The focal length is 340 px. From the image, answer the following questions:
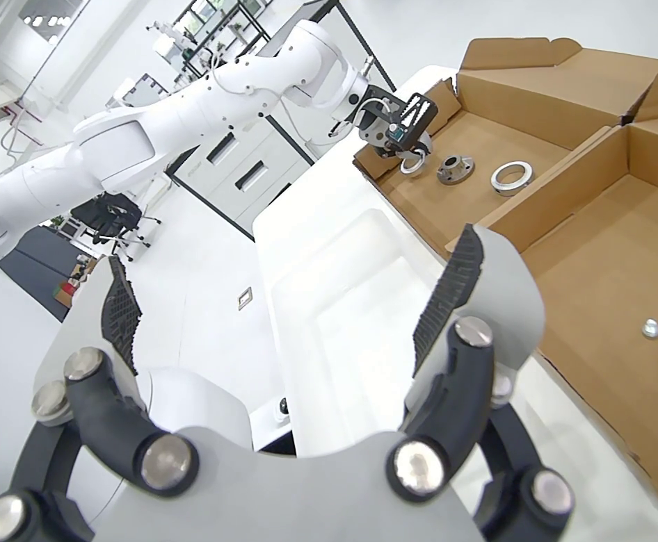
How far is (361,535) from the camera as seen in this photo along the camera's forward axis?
0.05 meters

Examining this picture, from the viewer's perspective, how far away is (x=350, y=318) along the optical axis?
0.50 meters

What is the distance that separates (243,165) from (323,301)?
2.257 feet

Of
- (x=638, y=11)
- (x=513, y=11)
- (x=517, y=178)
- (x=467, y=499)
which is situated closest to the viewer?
(x=467, y=499)

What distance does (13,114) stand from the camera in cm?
444.8

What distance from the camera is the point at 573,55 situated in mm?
605

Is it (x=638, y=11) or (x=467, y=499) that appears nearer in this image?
(x=467, y=499)

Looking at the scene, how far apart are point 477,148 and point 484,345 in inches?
20.86

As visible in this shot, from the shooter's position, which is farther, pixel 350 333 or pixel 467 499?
pixel 350 333

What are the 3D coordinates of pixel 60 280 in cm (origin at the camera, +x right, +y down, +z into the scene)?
(-304.1, 12.5, 348.6)

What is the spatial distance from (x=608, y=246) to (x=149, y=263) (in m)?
4.27

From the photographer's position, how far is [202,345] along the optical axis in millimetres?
2100

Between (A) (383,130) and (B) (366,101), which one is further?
(A) (383,130)

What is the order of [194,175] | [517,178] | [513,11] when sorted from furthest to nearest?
[513,11]
[194,175]
[517,178]

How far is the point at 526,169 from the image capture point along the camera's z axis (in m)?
0.43

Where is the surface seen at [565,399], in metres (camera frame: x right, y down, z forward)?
(0.201, 0.111, 0.307)

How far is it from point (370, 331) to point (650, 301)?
28.9 centimetres

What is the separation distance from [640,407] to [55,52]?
22.502ft

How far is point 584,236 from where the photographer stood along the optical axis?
366 millimetres

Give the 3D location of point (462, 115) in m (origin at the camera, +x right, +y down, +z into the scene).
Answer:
(0.236, -0.279, 0.593)

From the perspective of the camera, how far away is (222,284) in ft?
7.74

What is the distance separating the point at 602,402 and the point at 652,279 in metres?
0.12

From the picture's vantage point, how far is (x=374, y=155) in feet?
2.00
